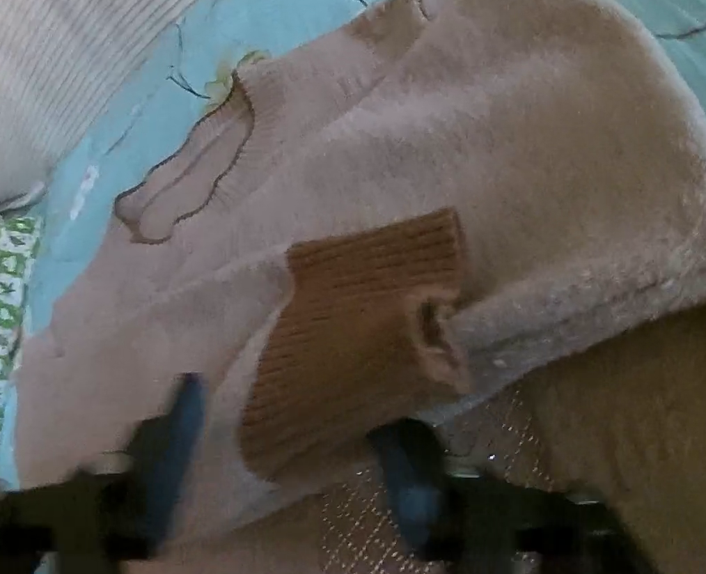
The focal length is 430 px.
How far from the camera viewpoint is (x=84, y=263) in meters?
0.356

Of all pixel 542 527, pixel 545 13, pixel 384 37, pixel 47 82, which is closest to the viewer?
pixel 542 527

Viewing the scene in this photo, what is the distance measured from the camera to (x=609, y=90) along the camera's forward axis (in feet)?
0.334

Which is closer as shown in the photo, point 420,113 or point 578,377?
point 578,377

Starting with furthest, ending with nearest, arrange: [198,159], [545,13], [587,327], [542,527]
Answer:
[198,159], [545,13], [587,327], [542,527]

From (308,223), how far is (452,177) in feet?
0.202

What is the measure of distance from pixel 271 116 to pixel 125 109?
0.263 m

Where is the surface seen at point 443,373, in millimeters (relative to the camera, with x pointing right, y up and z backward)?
(19, -18, -87)

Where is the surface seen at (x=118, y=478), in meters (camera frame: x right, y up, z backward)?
(-0.046, -0.039, -0.072)

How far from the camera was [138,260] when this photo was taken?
0.888 ft

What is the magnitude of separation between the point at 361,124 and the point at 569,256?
4.04 inches

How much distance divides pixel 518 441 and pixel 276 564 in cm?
10.1

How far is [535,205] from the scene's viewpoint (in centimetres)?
11.2

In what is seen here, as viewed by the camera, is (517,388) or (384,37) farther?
(384,37)

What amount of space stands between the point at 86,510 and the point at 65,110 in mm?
516

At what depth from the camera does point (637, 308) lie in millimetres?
87

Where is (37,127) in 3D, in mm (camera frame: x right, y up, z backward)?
(-379, 199, -400)

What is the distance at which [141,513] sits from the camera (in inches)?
2.59

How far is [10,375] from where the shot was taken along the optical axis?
1.337 feet

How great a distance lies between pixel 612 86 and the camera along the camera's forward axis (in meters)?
0.101

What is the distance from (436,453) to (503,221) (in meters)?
0.067

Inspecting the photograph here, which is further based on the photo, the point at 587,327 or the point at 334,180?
the point at 334,180

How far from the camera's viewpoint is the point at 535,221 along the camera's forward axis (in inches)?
4.36
